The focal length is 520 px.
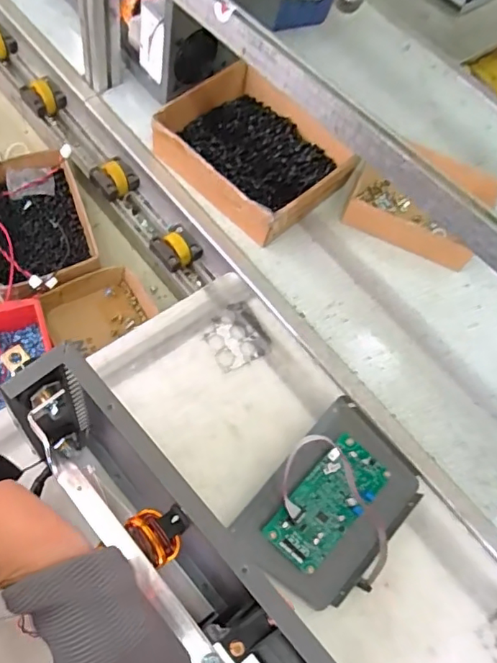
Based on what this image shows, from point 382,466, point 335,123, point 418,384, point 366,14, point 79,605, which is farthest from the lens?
point 366,14

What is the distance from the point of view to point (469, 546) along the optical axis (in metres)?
0.571

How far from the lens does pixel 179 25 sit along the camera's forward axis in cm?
71.0

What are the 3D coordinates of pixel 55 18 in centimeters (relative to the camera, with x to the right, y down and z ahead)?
(-32.5, -49.8, 90.9)

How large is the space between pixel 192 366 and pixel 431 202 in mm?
304

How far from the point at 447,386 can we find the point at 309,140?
1.281ft

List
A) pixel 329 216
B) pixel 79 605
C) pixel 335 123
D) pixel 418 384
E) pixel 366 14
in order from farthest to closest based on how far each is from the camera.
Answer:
1. pixel 366 14
2. pixel 329 216
3. pixel 418 384
4. pixel 335 123
5. pixel 79 605

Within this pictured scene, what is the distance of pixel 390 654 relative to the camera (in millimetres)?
501

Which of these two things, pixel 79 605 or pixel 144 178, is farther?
pixel 144 178

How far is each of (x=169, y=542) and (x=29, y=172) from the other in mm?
602

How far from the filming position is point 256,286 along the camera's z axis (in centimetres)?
69.1

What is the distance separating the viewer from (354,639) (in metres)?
0.499

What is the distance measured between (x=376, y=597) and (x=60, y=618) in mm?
403

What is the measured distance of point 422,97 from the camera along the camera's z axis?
0.950 meters

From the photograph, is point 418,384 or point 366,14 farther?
point 366,14

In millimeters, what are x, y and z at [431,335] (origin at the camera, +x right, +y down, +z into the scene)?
(218, 17, 704)

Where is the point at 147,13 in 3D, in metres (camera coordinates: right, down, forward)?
(-0.147, -0.414, 0.770)

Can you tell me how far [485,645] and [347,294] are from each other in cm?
42.2

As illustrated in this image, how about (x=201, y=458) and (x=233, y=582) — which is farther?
(x=201, y=458)

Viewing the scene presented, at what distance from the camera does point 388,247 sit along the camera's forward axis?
774mm

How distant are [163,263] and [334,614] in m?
0.481

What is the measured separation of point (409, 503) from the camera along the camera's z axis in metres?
0.558

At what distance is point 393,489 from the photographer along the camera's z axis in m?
0.554
